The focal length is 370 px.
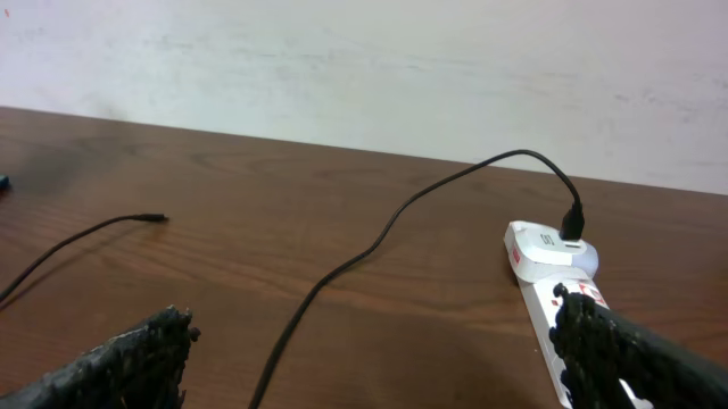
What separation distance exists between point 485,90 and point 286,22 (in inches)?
12.31

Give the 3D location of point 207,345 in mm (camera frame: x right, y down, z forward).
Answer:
(-116, 109, 279)

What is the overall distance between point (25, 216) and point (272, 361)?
0.350 m

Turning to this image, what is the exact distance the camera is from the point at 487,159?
587 mm

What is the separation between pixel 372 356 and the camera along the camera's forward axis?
0.920 feet

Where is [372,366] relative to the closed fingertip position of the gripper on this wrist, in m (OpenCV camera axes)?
(0.009, 0.086, 0.178)

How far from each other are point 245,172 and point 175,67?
0.775 ft

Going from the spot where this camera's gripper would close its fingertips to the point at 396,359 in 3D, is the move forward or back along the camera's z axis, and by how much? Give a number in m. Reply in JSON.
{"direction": "forward", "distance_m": 0.184}

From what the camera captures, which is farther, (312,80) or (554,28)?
(312,80)

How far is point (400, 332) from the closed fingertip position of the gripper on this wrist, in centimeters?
22.1

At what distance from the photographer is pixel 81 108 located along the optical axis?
663 millimetres

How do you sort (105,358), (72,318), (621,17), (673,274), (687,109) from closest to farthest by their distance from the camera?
(105,358) → (72,318) → (673,274) → (621,17) → (687,109)

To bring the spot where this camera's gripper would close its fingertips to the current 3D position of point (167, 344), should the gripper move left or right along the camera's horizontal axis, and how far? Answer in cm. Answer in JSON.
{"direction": "left", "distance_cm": 4.4}

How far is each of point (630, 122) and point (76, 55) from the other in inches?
35.03

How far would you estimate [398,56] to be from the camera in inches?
21.45

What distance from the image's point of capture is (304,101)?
600 millimetres

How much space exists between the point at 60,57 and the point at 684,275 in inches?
36.98

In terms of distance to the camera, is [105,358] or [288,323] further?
[288,323]

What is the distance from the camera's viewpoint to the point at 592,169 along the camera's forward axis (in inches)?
23.14

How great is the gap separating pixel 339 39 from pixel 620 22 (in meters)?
0.380

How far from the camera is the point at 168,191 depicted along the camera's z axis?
0.469 m

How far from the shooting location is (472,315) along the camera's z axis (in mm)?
321

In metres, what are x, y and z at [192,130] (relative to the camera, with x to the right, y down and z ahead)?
(-0.296, -0.129, 0.650)

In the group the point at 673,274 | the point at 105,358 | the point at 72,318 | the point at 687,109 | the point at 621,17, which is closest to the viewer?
the point at 105,358

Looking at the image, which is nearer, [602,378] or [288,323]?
[602,378]

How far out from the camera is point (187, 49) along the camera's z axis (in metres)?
0.583

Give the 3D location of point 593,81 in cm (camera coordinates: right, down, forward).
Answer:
(33.3, -17.4, 52.4)
